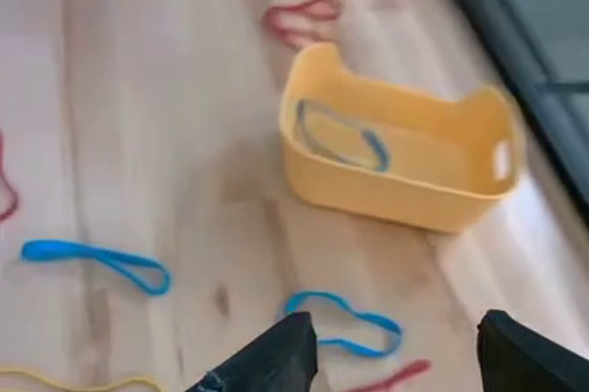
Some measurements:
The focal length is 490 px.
[request] In the wrist image, what vertical offset does the yellow basket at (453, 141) have from the end effector's pointing axis? Tell me briefly.
[reply] A correction of 0.003 metres up.
[request] how far ahead along the gripper direction is the yellow basket
Tell me briefly.
[reply] Around 0.289 metres to go.
[request] Which way is the yellow basket from the gripper, left or right? Tell me briefly.
[reply] From what I can see, right.
